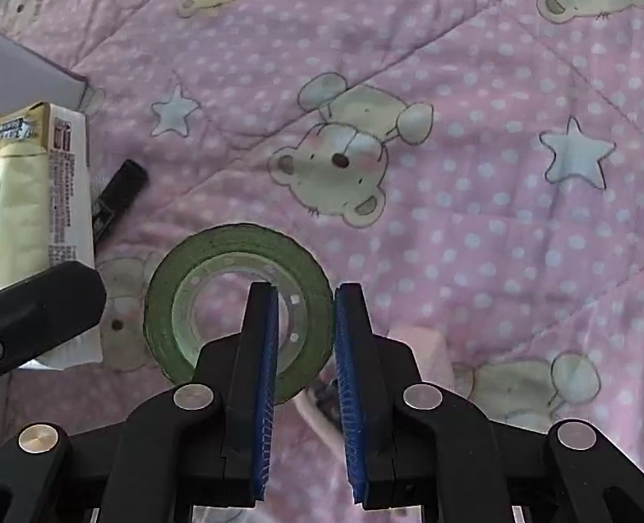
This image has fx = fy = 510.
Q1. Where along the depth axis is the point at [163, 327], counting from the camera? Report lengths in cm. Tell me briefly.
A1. The depth of the point at [163, 327] is 12.5 cm.

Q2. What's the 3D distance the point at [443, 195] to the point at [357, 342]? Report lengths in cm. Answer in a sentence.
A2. A straight line from the point at [443, 195] to the point at [357, 342] would be 9.4 cm long.

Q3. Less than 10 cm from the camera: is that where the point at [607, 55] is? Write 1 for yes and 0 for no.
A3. 0

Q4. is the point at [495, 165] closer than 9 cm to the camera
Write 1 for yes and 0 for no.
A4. 0

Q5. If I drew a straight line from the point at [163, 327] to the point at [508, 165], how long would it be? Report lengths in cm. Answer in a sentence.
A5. As the crow flies, the point at [163, 327] to the point at [508, 165] is 12.5 cm.

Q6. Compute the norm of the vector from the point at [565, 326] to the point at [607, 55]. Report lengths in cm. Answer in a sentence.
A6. The point at [607, 55] lies at a distance from the point at [565, 326] of about 10.0 cm.

